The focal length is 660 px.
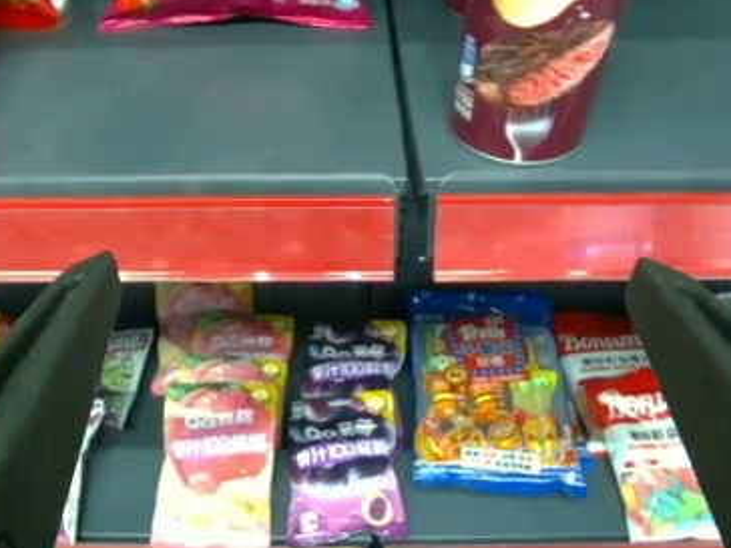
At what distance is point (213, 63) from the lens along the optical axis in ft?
1.25

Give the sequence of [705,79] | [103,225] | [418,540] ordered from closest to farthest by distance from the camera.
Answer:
[103,225] < [705,79] < [418,540]

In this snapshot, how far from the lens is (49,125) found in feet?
1.09

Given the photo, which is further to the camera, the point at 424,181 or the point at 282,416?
the point at 282,416

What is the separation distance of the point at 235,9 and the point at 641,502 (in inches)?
21.67

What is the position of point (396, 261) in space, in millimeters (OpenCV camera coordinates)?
(14, -5, 304)

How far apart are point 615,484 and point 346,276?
0.47 metres

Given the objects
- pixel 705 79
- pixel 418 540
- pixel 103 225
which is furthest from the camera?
pixel 418 540

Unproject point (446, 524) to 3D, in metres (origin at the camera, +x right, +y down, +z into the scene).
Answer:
(0.076, 0.236, 0.607)

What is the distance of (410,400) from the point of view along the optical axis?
0.69 meters

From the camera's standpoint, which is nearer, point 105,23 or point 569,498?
point 105,23

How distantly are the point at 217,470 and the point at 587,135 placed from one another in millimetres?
461

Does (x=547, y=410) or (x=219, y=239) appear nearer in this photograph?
(x=219, y=239)

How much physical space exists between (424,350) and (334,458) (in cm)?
15.3

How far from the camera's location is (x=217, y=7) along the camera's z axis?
408mm

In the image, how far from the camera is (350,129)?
1.080ft

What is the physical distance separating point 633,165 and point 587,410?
0.42 m

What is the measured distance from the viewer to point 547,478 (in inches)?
24.18

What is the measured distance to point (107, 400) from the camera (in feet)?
2.24

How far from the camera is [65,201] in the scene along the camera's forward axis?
0.29m

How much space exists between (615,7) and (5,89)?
0.31m

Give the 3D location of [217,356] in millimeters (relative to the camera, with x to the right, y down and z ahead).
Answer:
(-162, 92, 711)

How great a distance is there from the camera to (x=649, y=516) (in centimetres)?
61.2
